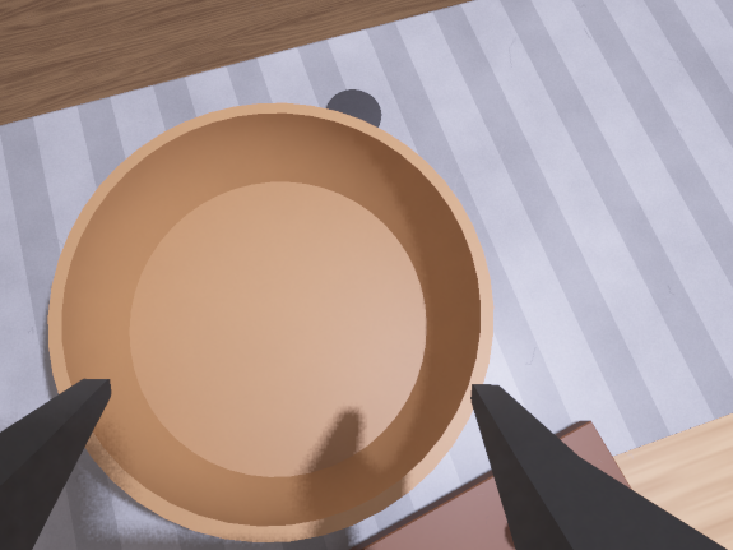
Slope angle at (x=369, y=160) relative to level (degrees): 78
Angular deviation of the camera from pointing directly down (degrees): 16
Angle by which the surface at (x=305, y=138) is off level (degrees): 78
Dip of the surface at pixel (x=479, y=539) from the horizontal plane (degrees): 0
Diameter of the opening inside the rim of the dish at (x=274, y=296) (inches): 5
